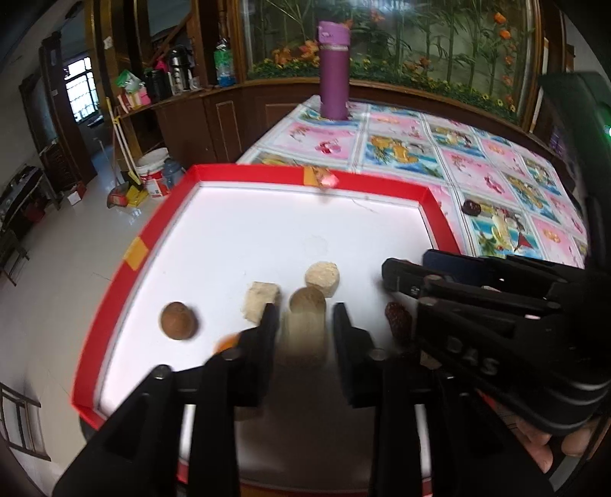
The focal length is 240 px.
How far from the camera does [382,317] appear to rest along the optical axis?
151mm

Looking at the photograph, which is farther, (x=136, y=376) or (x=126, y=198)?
(x=126, y=198)

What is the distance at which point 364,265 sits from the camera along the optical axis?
0.182 metres

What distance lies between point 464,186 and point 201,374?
1.205ft

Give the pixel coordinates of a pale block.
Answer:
(261, 300)

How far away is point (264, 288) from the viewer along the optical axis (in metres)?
0.138

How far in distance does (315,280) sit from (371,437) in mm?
107

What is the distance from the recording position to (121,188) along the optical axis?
1583 mm

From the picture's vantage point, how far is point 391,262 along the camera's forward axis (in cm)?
13.7

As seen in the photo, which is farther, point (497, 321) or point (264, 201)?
point (264, 201)

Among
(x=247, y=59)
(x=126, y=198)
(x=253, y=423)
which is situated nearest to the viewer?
(x=253, y=423)

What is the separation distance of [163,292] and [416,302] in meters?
0.193

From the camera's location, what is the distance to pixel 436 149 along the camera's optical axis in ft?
1.154

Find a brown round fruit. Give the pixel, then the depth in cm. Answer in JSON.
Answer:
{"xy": [178, 320], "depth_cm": 12.6}

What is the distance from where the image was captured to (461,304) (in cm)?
6.8

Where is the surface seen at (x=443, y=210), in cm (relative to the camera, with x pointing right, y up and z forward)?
(16.7, 5.0, 23.8)

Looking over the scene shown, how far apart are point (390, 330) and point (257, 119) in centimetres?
143.9

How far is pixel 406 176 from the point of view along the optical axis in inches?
11.17

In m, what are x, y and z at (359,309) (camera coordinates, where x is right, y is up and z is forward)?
(0.039, -0.040, 0.155)

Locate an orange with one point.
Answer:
(228, 342)
